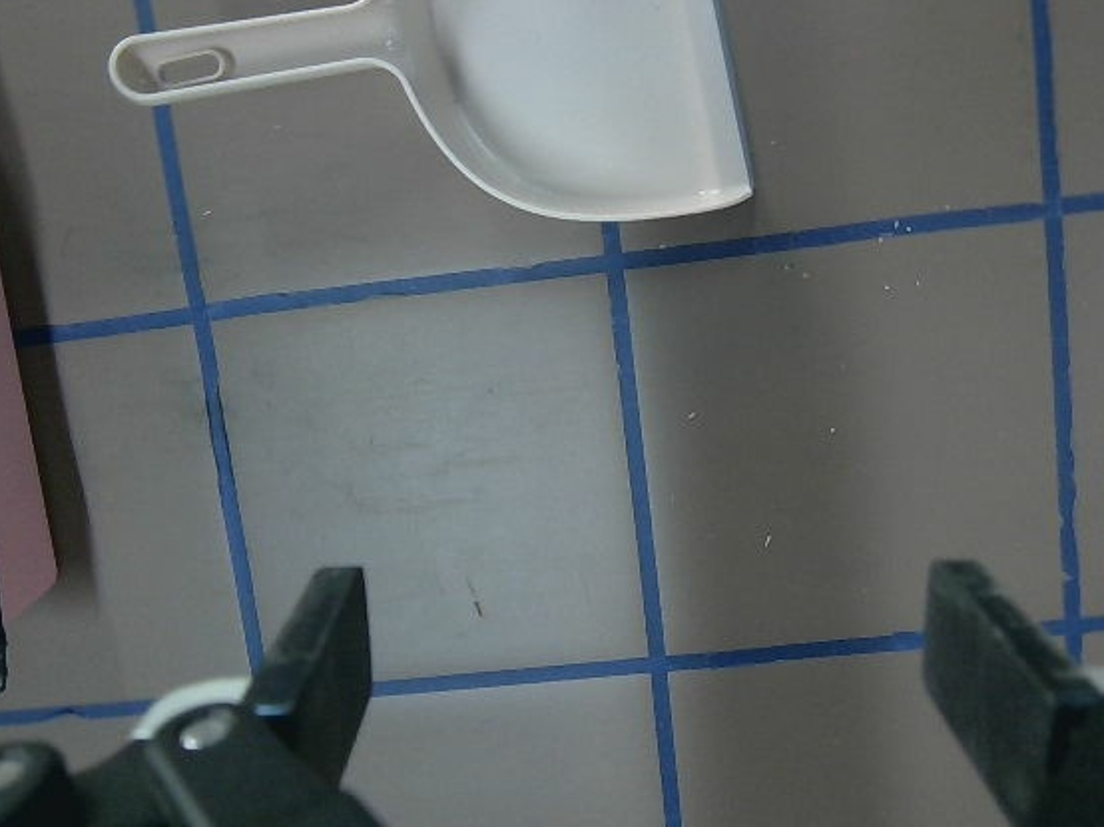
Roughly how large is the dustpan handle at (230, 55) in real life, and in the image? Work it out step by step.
Physical size ≈ 13.5 cm
Edges: (110, 76), (393, 28)
Size in pixels = sqrt((393 - 110)^2 + (76 - 28)^2) = 287 px
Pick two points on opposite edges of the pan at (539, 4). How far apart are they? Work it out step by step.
Physical size ≈ 29.5 cm
Edges: (118, 44), (722, 44)
Size in pixels = 722 - 118 = 604 px
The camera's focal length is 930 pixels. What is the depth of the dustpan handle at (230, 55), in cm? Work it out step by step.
Depth = focal length * physical size / size in pixels = 930 * 13.5 / 287 = 43.7 cm
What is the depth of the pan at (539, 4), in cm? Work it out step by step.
Depth = focal length * physical size / size in pixels = 930 * 29.5 / 604 = 45.4 cm
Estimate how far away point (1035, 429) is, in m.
0.520
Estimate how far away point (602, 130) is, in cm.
50.6
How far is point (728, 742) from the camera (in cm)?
55.2
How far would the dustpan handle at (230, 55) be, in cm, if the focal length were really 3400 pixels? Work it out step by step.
Depth = focal length * physical size / size in pixels = 3400 * 13.5 / 287 = 159.9 cm
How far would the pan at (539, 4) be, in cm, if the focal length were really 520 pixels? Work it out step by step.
Depth = focal length * physical size / size in pixels = 520 * 29.5 / 604 = 25.4 cm
